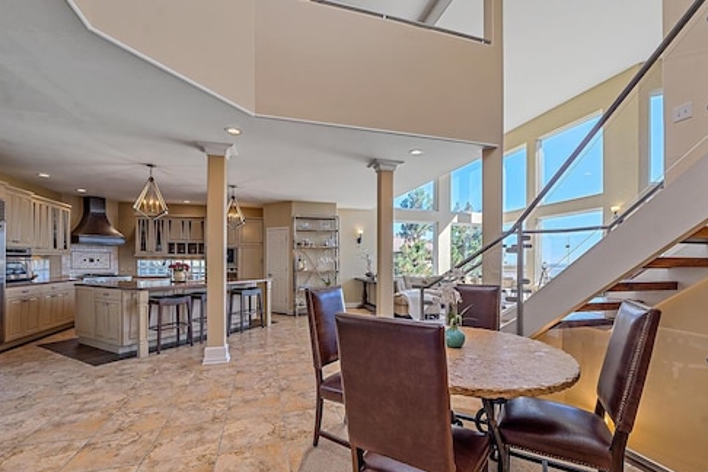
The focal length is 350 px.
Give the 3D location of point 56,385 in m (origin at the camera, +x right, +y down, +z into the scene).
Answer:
(-2.99, 1.51, 3.49)

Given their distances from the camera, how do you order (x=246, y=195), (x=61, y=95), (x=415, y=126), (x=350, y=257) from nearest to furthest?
(x=61, y=95), (x=415, y=126), (x=246, y=195), (x=350, y=257)

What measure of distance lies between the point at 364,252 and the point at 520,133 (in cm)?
500

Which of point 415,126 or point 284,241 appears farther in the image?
point 284,241

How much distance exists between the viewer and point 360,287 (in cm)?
919

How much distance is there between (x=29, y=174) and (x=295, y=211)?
458cm

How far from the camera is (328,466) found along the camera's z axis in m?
2.08

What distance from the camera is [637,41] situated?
5.67 m

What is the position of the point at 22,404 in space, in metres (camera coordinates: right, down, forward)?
(-2.89, 1.48, 3.03)

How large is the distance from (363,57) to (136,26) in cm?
213

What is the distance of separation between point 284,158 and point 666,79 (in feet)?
13.3

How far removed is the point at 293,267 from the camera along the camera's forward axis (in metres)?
8.14

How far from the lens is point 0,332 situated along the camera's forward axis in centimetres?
463

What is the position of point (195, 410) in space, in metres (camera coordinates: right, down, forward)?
(-1.34, 1.49, 2.91)

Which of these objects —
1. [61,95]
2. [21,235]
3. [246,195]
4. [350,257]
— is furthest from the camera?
[350,257]

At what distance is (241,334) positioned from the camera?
5.87m

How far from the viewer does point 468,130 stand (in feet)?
13.8

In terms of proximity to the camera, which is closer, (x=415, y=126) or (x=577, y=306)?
(x=577, y=306)

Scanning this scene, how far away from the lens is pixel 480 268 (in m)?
4.34

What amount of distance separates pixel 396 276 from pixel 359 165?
4.15m

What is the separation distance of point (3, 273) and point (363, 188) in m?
5.48

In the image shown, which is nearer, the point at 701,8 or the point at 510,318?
the point at 701,8

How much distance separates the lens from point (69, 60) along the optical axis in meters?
2.67
